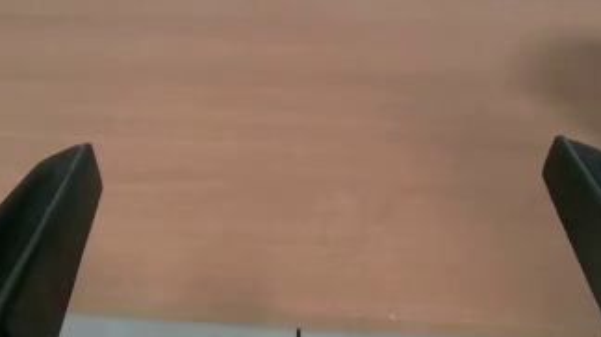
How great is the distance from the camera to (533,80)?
586 millimetres

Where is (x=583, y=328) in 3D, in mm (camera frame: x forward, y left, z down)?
(363, -166, 95)

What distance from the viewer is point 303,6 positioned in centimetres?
69.0

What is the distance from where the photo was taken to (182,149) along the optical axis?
479 millimetres

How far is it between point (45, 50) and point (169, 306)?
0.350 meters

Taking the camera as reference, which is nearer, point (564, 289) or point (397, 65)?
point (564, 289)

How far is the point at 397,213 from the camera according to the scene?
433 mm

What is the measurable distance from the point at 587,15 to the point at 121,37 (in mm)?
508

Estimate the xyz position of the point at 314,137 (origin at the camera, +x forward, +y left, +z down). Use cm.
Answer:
(49.8, -1.0, -2.5)

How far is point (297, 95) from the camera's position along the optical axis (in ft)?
1.795

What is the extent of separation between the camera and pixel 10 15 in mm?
647

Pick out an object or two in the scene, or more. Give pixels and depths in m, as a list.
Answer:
- table (301, 89): 0.553 m

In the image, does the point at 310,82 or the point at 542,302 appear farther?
the point at 310,82

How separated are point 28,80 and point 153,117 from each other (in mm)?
134

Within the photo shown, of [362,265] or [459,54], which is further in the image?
[459,54]

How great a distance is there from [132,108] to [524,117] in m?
0.338

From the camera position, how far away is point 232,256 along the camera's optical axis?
1.291 feet

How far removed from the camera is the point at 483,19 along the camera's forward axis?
683mm
